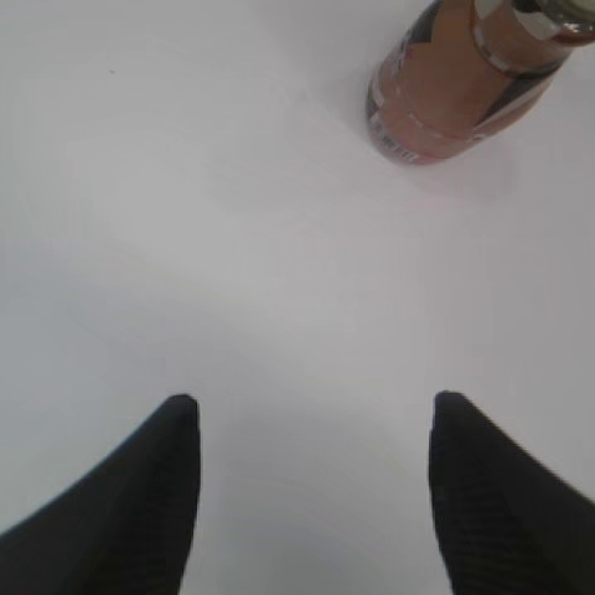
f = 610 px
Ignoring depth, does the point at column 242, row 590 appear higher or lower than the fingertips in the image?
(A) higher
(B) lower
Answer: B
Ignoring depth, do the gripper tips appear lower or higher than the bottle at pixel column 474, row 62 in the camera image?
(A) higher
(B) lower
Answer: B
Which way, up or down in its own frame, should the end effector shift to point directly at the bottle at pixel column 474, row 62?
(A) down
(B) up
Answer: B
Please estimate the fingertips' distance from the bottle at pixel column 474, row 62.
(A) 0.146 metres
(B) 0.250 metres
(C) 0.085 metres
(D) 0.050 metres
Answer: A
